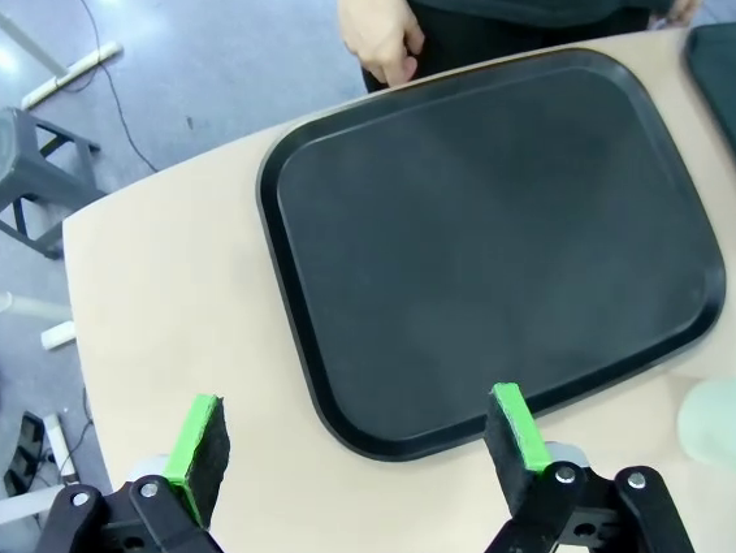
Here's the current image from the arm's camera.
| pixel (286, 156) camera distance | 359 mm |
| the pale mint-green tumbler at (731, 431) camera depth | 224 mm |
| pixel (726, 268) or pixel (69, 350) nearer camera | Pixel (726, 268) |
